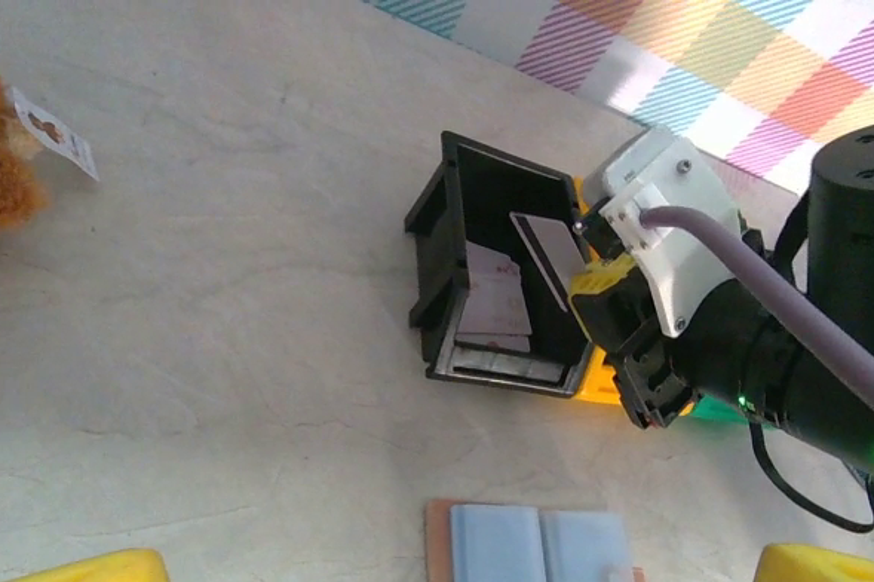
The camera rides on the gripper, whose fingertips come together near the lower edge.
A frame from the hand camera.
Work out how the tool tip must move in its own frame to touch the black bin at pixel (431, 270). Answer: left by 0.018 m, down by 0.056 m, forward by 0.340 m
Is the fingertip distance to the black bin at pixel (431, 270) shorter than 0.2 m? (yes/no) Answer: no
